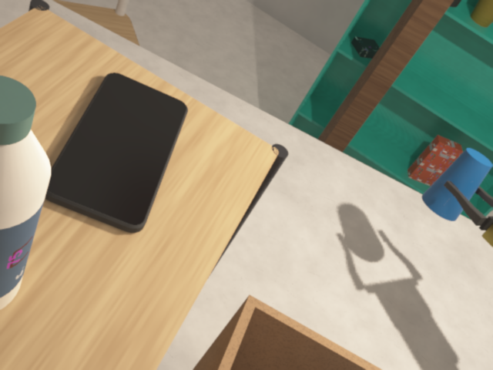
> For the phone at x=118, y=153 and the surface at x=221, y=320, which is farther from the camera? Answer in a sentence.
Between the phone at x=118, y=153 and the surface at x=221, y=320, the one lying at greater depth is the surface at x=221, y=320.
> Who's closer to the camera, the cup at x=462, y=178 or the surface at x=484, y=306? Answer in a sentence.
Of the cup at x=462, y=178 and the surface at x=484, y=306, the lower depth value goes to the cup at x=462, y=178.
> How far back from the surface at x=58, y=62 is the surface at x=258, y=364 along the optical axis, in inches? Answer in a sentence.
Subtracting the depth of the surface at x=58, y=62 from that of the surface at x=258, y=364 gives 8.5 in.
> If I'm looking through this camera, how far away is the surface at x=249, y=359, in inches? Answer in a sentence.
Along the camera's viewing axis, the surface at x=249, y=359 is 28.1 in out.
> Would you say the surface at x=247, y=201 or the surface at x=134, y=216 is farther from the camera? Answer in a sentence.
Of the surface at x=247, y=201 and the surface at x=134, y=216, the one farther from the camera is the surface at x=247, y=201.
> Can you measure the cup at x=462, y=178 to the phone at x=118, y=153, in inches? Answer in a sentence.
A straight line from the cup at x=462, y=178 to the phone at x=118, y=153 would be 25.8 in long.
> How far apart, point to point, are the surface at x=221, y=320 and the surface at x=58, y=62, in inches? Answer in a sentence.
The straight-line distance between the surface at x=221, y=320 and the surface at x=58, y=62 is 20.0 in.
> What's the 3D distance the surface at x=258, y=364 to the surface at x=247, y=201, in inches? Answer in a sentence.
Measured in 3D, the distance from the surface at x=258, y=364 to the surface at x=247, y=201 is 12.1 in.
